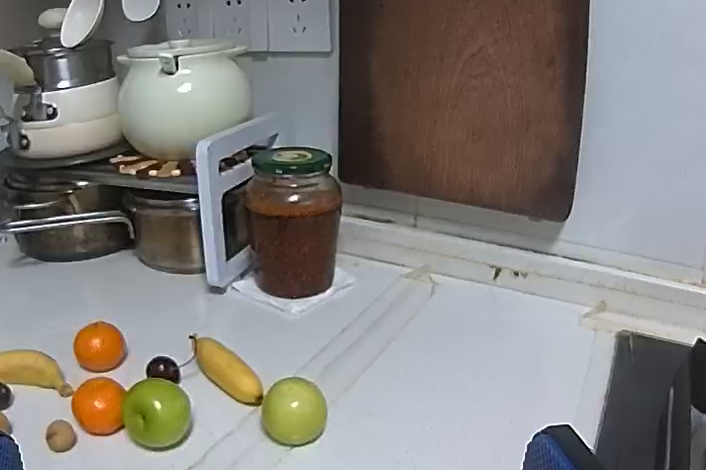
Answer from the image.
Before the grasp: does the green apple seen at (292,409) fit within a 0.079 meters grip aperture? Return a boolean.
True
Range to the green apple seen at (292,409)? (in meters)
0.422 meters.
